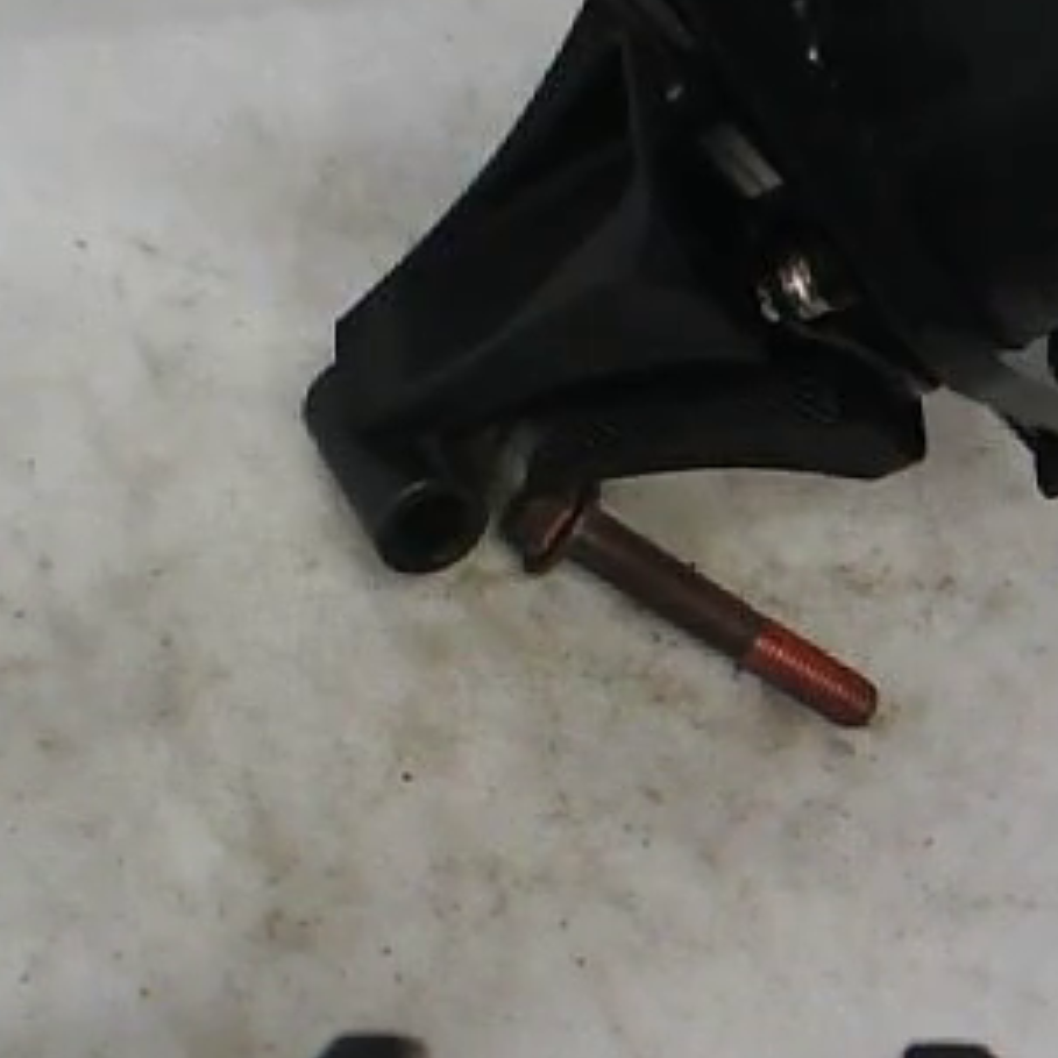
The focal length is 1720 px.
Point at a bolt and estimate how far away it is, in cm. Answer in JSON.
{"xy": [556, 529], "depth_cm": 27.8}
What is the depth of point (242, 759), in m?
0.253
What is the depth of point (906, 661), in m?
0.315
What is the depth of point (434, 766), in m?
0.266
